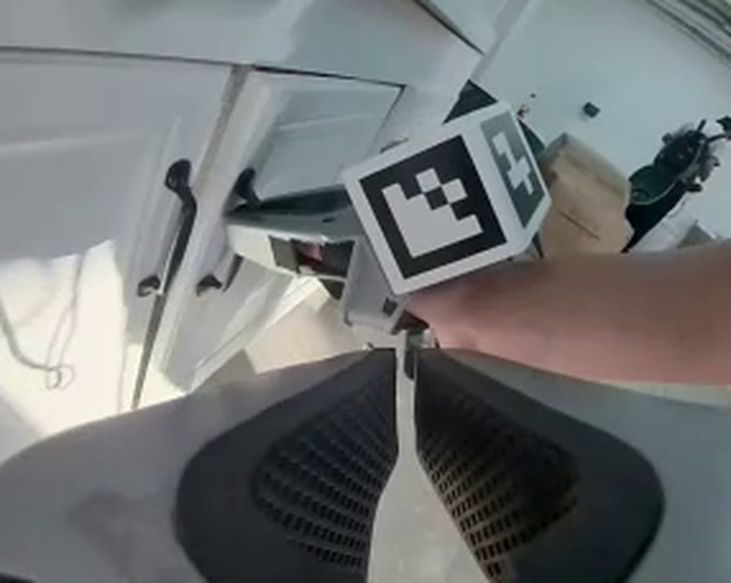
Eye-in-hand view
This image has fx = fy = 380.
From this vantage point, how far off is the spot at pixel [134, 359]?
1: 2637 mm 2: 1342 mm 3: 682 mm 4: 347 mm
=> 4: 347 mm
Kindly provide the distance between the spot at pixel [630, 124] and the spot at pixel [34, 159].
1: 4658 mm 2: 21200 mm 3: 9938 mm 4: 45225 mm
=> 1: 4658 mm
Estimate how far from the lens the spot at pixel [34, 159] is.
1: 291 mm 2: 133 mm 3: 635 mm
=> 2: 133 mm
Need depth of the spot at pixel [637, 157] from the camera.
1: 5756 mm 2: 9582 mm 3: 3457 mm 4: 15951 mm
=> 3: 3457 mm
